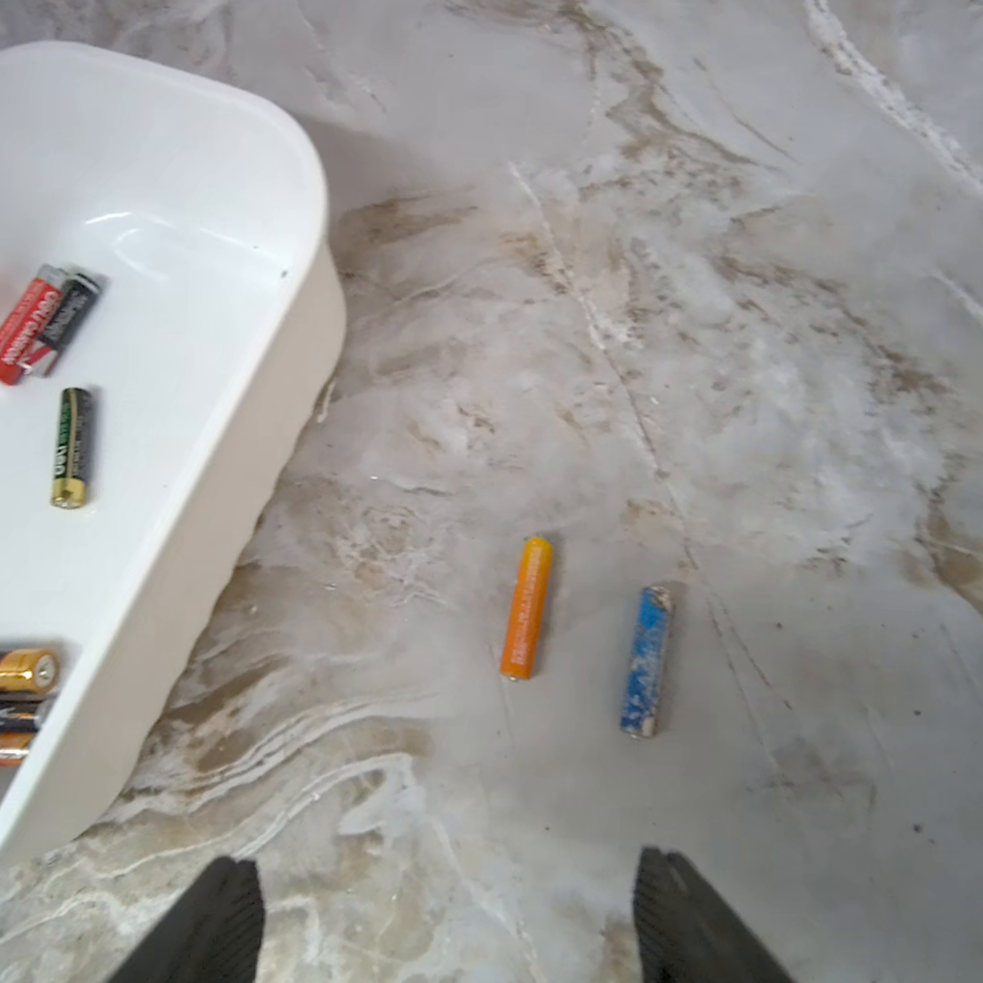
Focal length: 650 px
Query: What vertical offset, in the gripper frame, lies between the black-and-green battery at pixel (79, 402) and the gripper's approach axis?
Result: In the wrist view, the vertical jog that puts the tool tip in line with the black-and-green battery at pixel (79, 402) is 1.2 cm up.
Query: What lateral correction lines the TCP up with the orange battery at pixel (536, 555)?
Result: The side-to-side move that centers the gripper on the orange battery at pixel (536, 555) is 2.7 cm right.
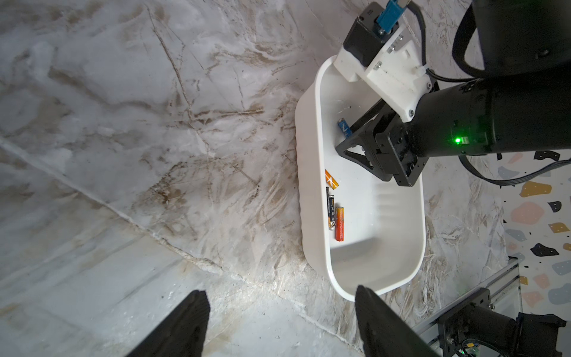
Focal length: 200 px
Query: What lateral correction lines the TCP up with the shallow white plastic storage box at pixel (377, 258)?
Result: The side-to-side move that centers the gripper on the shallow white plastic storage box at pixel (377, 258) is 13.9 cm right.
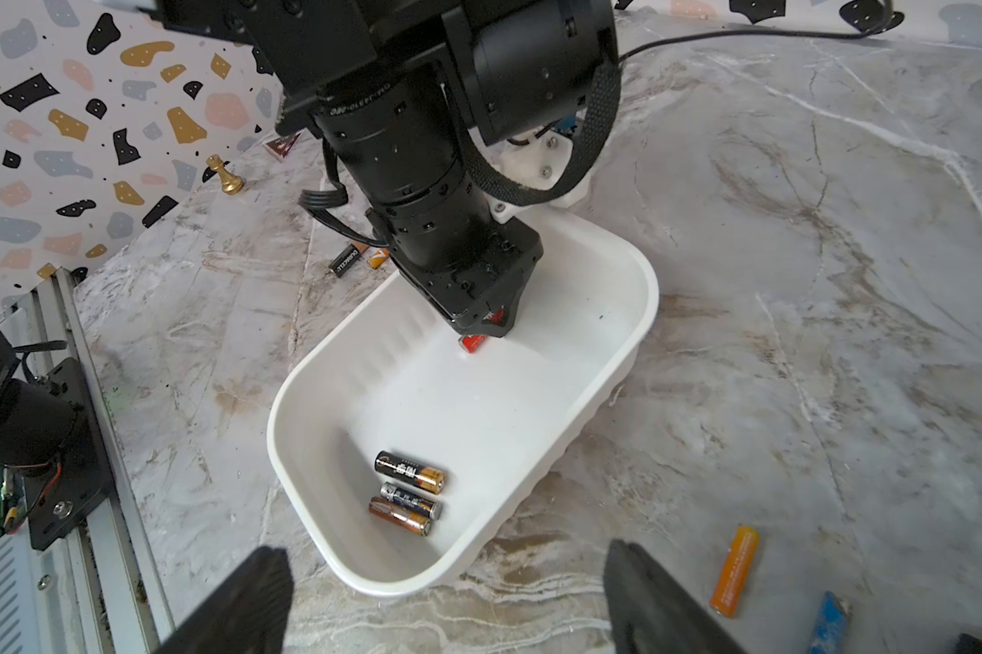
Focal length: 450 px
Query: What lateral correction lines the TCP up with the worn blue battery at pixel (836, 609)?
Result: The side-to-side move that centers the gripper on the worn blue battery at pixel (836, 609) is 17.7 cm right.
